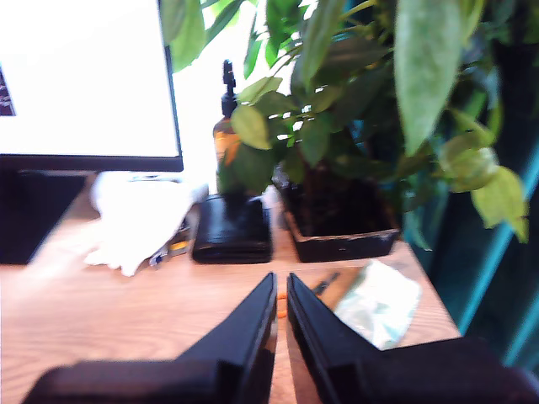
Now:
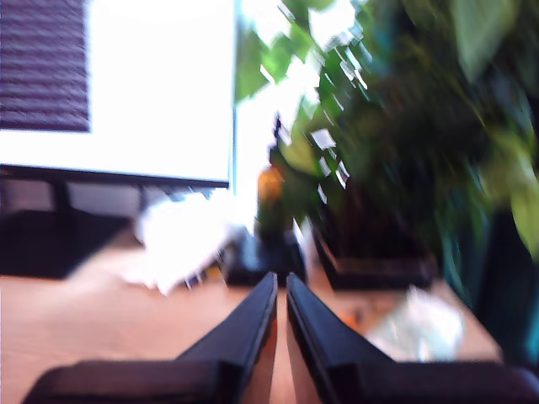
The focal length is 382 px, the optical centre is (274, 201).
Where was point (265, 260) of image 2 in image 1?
[230, 230]
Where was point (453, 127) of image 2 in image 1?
hidden
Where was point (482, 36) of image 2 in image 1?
[429, 112]
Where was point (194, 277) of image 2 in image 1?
[159, 254]
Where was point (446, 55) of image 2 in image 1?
hidden
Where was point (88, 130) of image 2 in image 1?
[12, 113]
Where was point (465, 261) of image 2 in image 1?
[426, 208]
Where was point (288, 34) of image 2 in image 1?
out of view
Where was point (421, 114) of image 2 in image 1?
[382, 90]
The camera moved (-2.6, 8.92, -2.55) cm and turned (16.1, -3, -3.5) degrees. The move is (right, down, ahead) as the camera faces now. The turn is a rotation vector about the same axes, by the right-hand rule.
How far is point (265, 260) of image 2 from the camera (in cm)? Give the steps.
Match in image 1: (230, 230)
Lens distortion: small
Corrected for the turn = (230, 230) rotated by (-16.1, 3, 3.5) degrees = (243, 341)
Disparity in y = 341 - 260 = 81 px
Pixels from centre = 341 - 201 = 140 px
Depth = (focal length · move down - pixels from centre · move ahead) / disparity = (382 · 8.92 - 140 · (-2.55)) / 81 = (3407.44 - (-357)) / 81 = 3764.44 / 81 = 46.5 cm
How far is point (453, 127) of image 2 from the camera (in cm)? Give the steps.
Match in image 1: hidden, so can't triangulate
Depth by eye ≈ 37.2 cm
